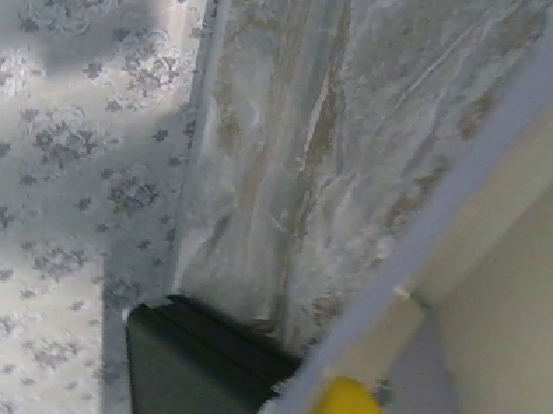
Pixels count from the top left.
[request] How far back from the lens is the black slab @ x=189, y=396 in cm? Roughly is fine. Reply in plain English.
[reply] The camera is separated from the black slab @ x=189, y=396 by 40 centimetres.
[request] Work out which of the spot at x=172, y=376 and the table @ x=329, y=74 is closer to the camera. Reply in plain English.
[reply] In the comparison between the spot at x=172, y=376 and the table @ x=329, y=74, the closer to the camera is the table @ x=329, y=74.
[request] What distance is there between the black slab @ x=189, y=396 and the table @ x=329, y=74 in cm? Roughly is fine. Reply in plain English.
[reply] In the real scene, the black slab @ x=189, y=396 and the table @ x=329, y=74 are separated by 25 centimetres, point to point.
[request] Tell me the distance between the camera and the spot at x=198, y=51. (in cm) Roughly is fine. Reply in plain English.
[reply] The distance between the camera and the spot at x=198, y=51 comes out to 44 centimetres.
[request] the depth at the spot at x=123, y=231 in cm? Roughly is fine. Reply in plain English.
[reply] The spot at x=123, y=231 has a depth from the camera of 50 centimetres.
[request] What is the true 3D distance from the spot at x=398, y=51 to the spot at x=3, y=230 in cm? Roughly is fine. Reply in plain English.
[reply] The vector from the spot at x=398, y=51 to the spot at x=3, y=230 has a length of 32 centimetres.
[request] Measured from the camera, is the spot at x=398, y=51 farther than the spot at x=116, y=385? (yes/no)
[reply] no
